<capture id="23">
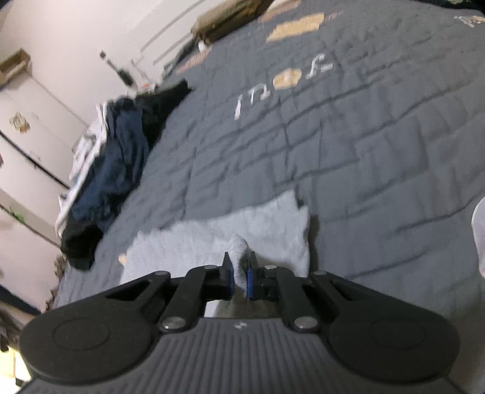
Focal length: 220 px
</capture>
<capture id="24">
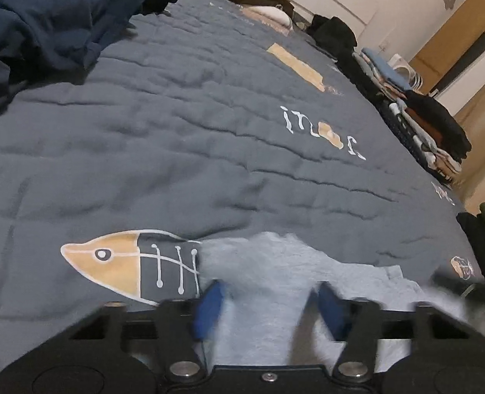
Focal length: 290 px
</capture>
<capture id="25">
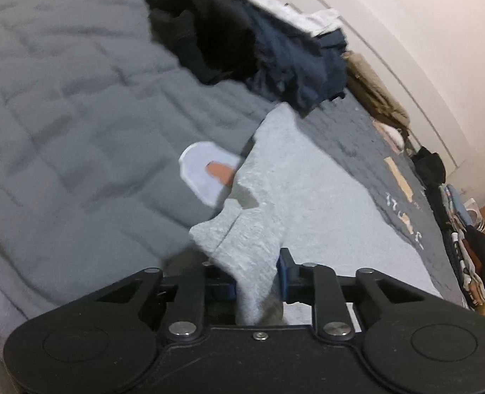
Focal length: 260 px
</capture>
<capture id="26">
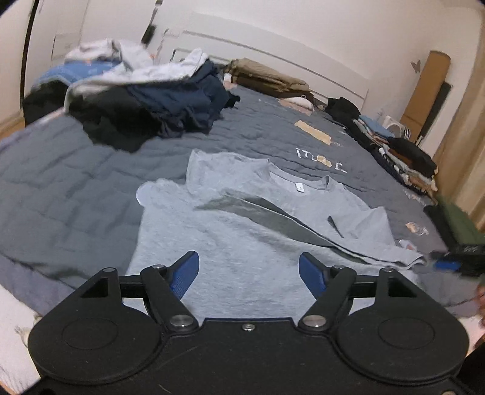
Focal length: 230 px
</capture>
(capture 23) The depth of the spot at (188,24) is 116.3 centimetres.
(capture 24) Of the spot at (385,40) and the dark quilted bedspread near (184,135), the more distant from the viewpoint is the spot at (385,40).
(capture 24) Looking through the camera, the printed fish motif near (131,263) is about 14.8 centimetres away.
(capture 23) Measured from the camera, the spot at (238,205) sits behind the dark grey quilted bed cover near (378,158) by 7.4 centimetres.
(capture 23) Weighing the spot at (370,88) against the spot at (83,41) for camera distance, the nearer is the spot at (370,88).
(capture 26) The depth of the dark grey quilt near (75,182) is 25.2 centimetres.
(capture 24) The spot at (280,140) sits 34.5 centimetres from the camera.
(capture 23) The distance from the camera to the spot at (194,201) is 30.6 centimetres.
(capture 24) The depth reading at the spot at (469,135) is 132.6 centimetres.
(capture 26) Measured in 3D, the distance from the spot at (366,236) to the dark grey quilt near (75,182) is 49.1 centimetres.
